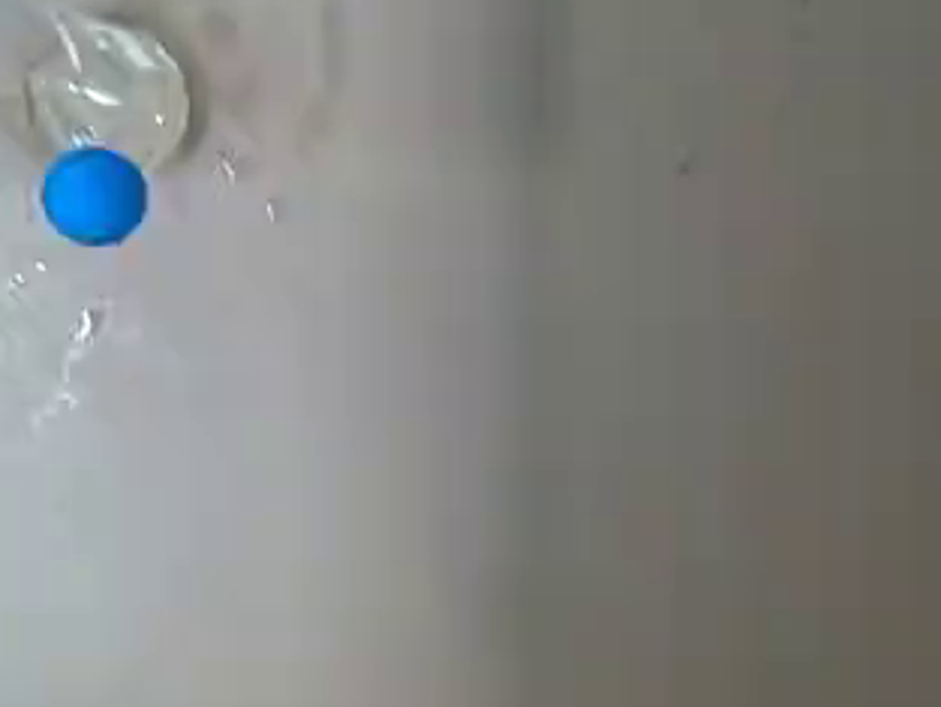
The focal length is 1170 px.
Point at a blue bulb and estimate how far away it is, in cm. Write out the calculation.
Pixel: (97, 188)
Edges: (43, 197), (145, 197)
Size in the image = 145 - 43 = 102 px
True size ~ 3.2 cm
Distance = focal length * true size / size in the image = 1170 * 3.2 / 102 = 36.7 cm
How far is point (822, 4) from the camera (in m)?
0.560
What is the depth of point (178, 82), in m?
0.578
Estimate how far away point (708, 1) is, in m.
0.562
